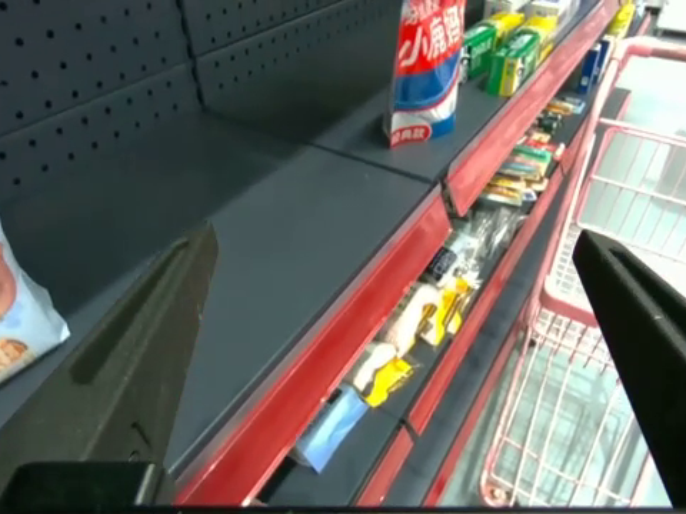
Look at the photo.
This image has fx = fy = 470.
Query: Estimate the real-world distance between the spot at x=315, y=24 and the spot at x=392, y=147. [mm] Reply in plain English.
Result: From the spot at x=315, y=24 to the spot at x=392, y=147 it is 349 mm.
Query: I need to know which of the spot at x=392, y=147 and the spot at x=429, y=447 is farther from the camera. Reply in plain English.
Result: Of the spot at x=392, y=147 and the spot at x=429, y=447, the one farther from the camera is the spot at x=429, y=447.
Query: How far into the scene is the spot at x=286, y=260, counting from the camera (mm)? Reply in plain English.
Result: From the look of it, the spot at x=286, y=260 is 359 mm from the camera.
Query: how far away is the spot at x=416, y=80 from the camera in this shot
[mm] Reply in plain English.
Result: The estimated depth of the spot at x=416, y=80 from the camera is 429 mm.
